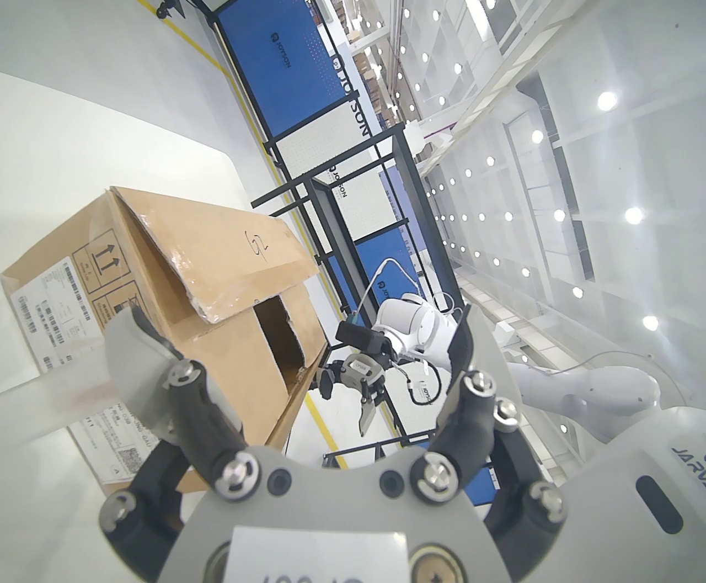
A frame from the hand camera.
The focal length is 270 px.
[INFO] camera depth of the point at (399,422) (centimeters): 336.9
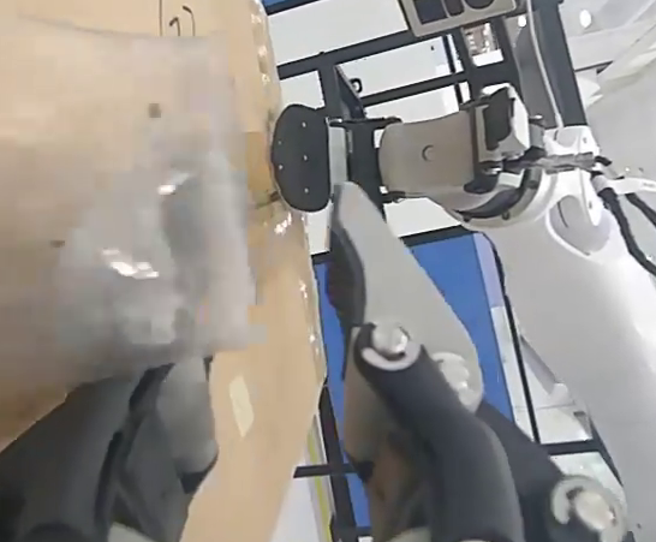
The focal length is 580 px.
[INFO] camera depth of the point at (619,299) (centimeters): 42.1
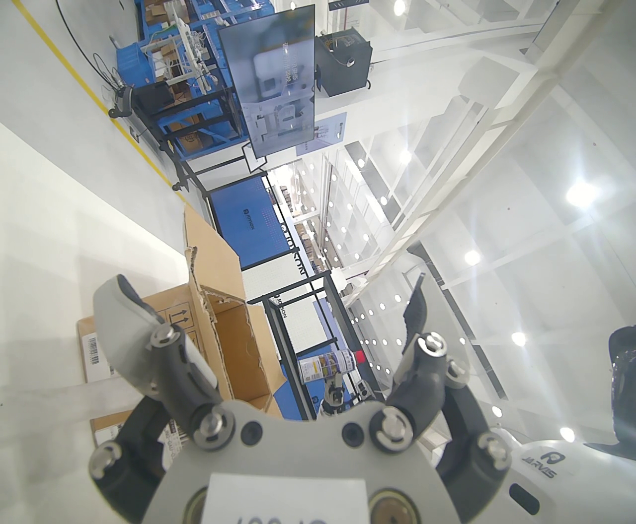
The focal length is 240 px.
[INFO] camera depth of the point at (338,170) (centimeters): 553.1
